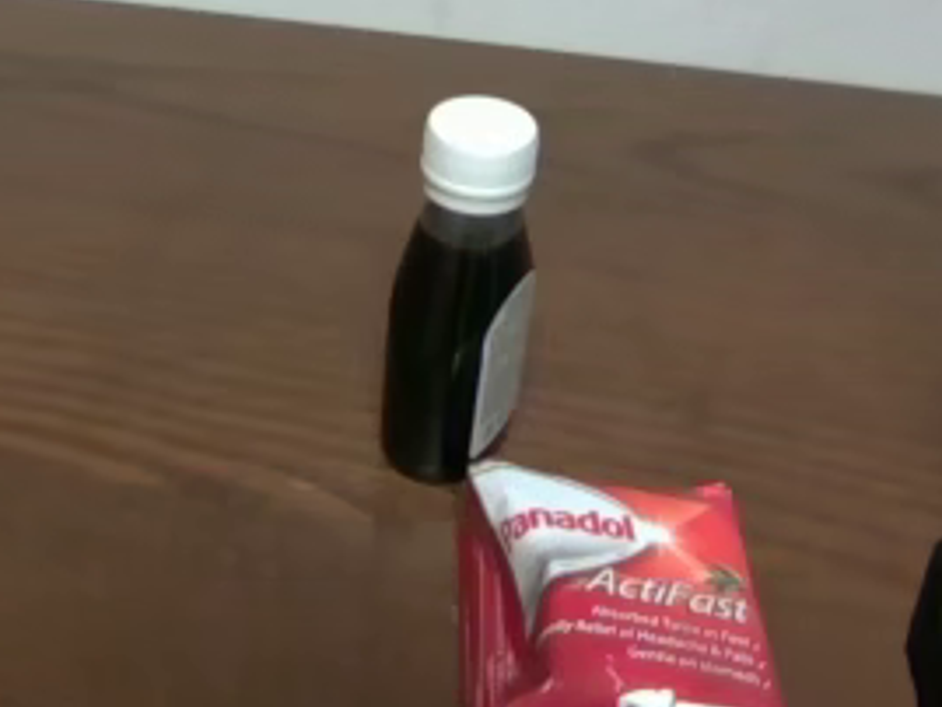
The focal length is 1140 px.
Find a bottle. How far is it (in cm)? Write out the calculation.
Location: (460, 309)
Edge pixels: (393, 280), (528, 300)
Apparent size = √((528 − 393)² + (300 − 280)²) = 136 px
Physical size ≈ 3.8 cm
Distance = focal length × physical size / apparent size = 1140 × 3.8 / 136 = 31.9 cm
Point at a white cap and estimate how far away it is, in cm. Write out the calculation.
Location: (485, 134)
Edge pixels: (479, 96), (479, 211)
Apparent size = 211 − 96 = 115 px
Physical size ≈ 3.1 cm
Distance = focal length × physical size / apparent size = 1140 × 3.1 / 115 = 30.7 cm
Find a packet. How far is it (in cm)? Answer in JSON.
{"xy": [625, 705], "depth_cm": 23.7}
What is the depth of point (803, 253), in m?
0.457
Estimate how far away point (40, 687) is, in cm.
27.7
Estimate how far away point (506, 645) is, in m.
0.265
